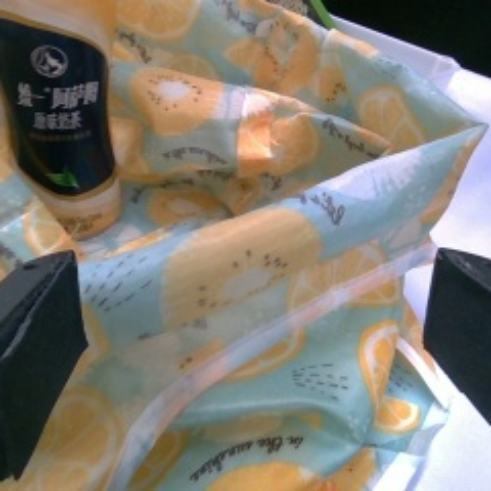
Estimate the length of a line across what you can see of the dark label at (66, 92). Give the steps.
Physical span ≈ 4.4 cm
Endpoints: (7, 111), (105, 81)
Apparent span = √((105 − 7)² + (111 − 81)²) = 102 px
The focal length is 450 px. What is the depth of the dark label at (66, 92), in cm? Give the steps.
Depth = focal length × physical span ÷ apparent span = 450 × 4.4 ÷ 102 = 19.4 cm
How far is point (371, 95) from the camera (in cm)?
19.0
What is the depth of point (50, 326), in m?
0.078
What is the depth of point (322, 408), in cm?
13.0
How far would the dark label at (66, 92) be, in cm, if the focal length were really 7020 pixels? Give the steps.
Depth = focal length × physical span ÷ apparent span = 7020 × 4.4 ÷ 102 = 302.8 cm
